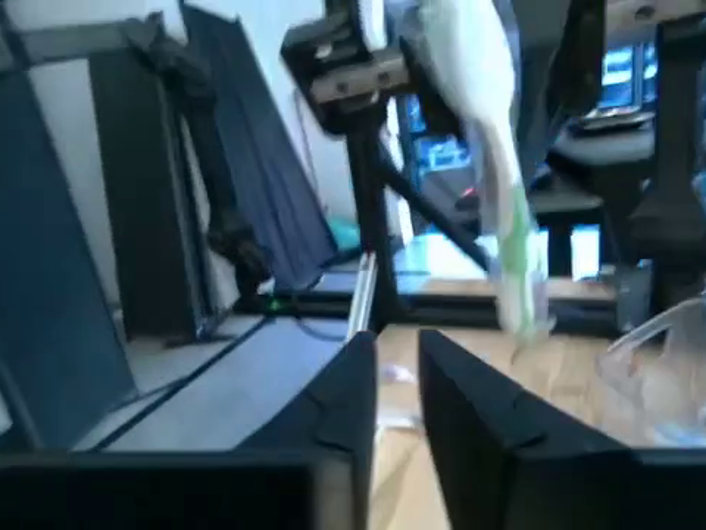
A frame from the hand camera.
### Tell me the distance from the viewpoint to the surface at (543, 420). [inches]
2.5 inches

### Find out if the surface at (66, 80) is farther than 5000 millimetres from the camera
no

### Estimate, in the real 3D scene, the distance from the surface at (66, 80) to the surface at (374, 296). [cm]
259.5 centimetres

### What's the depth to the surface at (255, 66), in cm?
299.2 centimetres

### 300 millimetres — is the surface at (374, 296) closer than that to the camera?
no

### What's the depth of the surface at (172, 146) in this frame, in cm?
252.7 centimetres

